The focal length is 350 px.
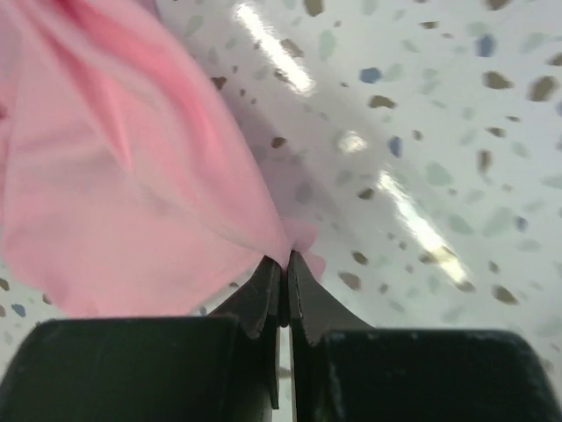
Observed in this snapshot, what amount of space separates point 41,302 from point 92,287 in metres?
0.098

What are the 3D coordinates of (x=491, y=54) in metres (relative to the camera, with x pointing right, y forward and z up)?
(0.145, 0.243, 0.115)

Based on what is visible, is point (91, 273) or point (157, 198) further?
point (91, 273)

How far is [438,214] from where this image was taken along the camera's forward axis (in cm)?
26.6

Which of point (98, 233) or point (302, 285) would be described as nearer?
point (302, 285)

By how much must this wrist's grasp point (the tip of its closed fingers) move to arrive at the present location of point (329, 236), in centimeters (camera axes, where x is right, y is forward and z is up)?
(3.6, 13.6, 0.2)

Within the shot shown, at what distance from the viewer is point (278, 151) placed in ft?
0.928

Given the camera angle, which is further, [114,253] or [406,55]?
[114,253]

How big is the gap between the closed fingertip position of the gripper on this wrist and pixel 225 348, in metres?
0.114

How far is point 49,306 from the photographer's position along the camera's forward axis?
13.85 inches

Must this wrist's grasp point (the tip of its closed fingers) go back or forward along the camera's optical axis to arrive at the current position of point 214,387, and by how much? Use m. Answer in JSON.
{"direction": "back", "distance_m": 0.117}

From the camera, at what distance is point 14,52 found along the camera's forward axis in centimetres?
27.4

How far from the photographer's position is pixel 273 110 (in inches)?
10.97

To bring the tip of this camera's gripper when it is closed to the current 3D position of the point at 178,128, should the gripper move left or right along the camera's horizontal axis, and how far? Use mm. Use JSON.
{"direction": "left", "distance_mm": 67}

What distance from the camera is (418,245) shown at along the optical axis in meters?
0.272

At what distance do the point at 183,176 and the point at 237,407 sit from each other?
0.661 ft

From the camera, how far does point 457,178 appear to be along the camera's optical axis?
259 millimetres

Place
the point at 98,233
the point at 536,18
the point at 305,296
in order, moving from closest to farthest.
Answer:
the point at 305,296 → the point at 536,18 → the point at 98,233

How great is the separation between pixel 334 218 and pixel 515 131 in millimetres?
146

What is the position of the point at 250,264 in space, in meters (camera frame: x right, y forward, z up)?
(-0.028, 0.256, -0.035)

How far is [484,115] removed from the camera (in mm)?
249

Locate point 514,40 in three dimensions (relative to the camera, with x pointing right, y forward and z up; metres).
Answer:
(0.158, 0.239, 0.123)

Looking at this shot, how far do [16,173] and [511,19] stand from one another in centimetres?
39.6

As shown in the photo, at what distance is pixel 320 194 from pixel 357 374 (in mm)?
254

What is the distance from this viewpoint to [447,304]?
0.274 meters

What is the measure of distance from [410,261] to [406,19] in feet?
0.596

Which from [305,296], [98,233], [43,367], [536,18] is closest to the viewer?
[43,367]
